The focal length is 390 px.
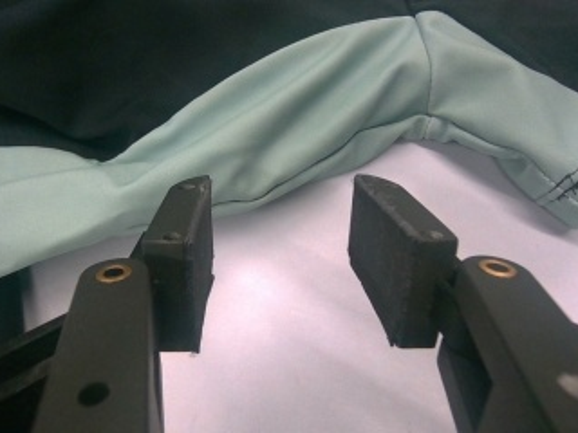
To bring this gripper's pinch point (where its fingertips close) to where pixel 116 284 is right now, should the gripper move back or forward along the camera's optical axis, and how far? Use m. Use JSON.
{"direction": "back", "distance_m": 0.045}

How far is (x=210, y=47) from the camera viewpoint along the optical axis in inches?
5.82

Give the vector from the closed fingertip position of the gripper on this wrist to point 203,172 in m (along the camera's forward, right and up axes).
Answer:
(0.014, -0.027, 0.023)

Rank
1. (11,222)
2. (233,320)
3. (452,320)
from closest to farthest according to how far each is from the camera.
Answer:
(452,320)
(11,222)
(233,320)

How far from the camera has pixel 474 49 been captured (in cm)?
14.4

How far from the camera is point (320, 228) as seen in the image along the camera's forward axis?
0.491 ft

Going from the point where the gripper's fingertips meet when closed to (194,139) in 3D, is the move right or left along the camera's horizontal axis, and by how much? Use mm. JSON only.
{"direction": "left", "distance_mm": 34}

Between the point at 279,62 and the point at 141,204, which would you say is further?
the point at 279,62

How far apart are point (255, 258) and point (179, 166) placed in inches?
1.81

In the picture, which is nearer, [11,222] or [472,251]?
[11,222]

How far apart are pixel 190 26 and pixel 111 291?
11.9 cm

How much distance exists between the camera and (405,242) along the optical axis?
0.078 meters

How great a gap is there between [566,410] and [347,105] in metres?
0.114

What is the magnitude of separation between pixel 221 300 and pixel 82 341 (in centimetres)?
8.9

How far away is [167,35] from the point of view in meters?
0.146

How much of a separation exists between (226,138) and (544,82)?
11.2 cm

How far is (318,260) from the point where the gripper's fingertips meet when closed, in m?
0.035

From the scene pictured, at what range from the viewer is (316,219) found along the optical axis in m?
0.151

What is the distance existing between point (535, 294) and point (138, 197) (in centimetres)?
10.4

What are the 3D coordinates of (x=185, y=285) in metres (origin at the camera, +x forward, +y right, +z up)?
(0.073, -0.020, -0.013)

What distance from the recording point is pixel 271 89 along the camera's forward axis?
0.142 metres

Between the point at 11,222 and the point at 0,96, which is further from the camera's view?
the point at 0,96

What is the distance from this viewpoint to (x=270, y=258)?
0.147 m

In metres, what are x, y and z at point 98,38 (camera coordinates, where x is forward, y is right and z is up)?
(0.143, -0.073, 0.068)

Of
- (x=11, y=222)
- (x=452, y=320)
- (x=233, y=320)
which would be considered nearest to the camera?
(x=452, y=320)

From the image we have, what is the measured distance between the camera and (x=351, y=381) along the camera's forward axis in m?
0.127

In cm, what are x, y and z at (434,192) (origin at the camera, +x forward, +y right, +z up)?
(15.0, 5.3, 0.9)
